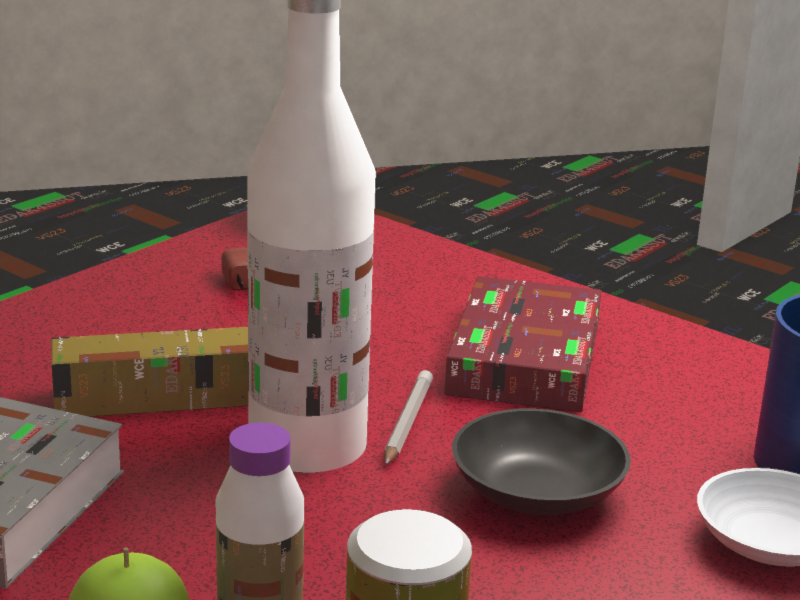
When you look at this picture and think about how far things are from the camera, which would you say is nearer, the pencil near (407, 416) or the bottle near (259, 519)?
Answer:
bottle
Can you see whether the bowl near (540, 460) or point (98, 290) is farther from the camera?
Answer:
point (98, 290)
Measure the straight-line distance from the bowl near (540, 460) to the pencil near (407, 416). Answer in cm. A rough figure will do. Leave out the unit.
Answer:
9
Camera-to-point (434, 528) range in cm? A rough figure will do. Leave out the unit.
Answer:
65
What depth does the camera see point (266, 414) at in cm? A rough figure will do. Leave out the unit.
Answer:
93
